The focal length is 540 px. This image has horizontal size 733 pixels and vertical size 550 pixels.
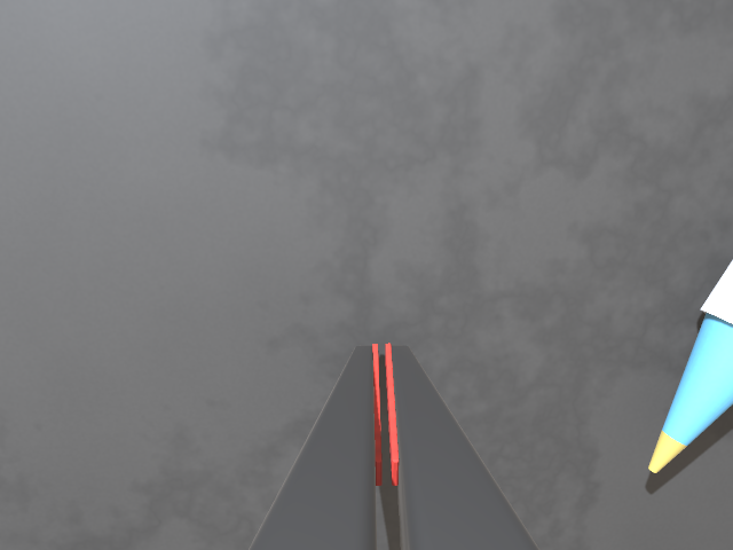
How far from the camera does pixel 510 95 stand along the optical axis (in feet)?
0.305

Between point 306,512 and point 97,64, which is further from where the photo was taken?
point 97,64

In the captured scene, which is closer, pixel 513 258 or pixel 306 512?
pixel 306 512

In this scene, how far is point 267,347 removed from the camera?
10.0 centimetres

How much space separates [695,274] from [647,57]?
4.2 cm

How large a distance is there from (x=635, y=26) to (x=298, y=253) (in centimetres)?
7.0

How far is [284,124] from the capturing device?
0.297ft

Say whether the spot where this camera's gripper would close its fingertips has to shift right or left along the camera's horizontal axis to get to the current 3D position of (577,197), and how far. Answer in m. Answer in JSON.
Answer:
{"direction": "right", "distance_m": 0.036}

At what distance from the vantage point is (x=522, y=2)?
89mm

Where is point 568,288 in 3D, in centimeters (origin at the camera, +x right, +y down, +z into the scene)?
(3.8, 0.3, 10.3)

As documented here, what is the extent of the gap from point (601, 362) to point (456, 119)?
56 millimetres

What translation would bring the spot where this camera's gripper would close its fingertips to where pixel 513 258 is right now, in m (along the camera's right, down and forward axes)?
(0.024, -0.018, 0.000)

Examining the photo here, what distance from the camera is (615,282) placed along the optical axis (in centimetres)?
10.4

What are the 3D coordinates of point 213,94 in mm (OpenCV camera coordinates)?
(-25, -29, 88)

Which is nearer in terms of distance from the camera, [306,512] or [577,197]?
[306,512]

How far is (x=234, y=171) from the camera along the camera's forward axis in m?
0.092

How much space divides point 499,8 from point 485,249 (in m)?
0.041

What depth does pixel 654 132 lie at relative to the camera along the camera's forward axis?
9.7cm

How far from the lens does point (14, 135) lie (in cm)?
8.7

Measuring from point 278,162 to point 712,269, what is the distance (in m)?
0.085

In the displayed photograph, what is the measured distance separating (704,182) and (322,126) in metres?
0.071

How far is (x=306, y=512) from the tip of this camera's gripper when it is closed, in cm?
4.4

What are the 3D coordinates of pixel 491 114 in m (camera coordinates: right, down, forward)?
(0.022, -0.028, 0.093)

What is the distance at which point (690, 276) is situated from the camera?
0.105 m
